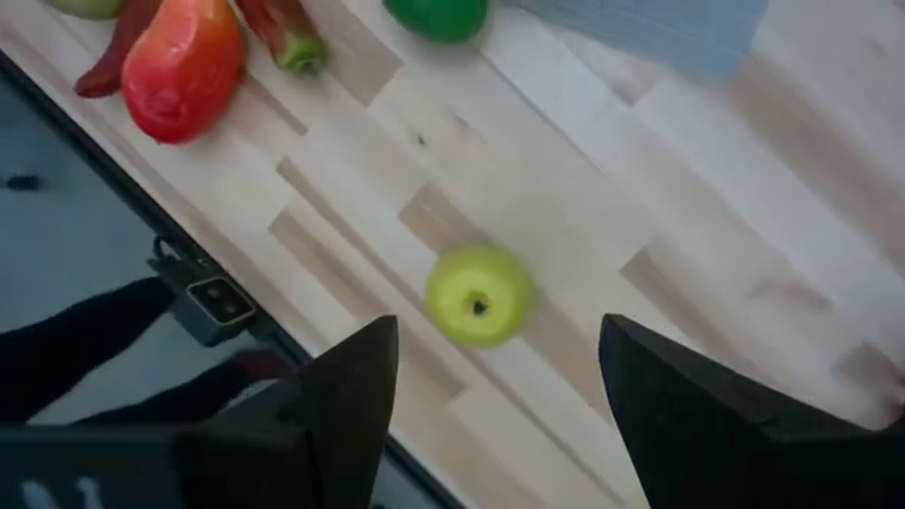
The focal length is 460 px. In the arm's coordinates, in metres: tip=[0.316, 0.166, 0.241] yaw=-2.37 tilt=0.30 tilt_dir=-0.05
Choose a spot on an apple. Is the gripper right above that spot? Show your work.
Apple: pixel (480, 296)
Where the gripper would land: (536, 236)
Gap right in the picture ≈ -0.033 m
Gap up in the picture ≈ -0.033 m
Picture right, in the arm's axes = (cos(yaw), sin(yaw)) = (cos(-2.37), sin(-2.37)) = (-0.717, -0.697)
Picture up, in the arm's axes = (-sin(yaw), cos(yaw)) = (0.697, -0.717)
Move = gap right × picture right + gap up × picture up = -0.033 × (-0.717, -0.697) + (-0.033) × (0.697, -0.717) = (0.001, 0.047) m
New position = tip + move = (0.316, 0.166) + (0.001, 0.047) = (0.317, 0.213) m
Length of the move = √(0.001² + 0.047²) = 0.047 m
Lined up (within 0.02 m)? 0.047 ≥ 0.02, so no
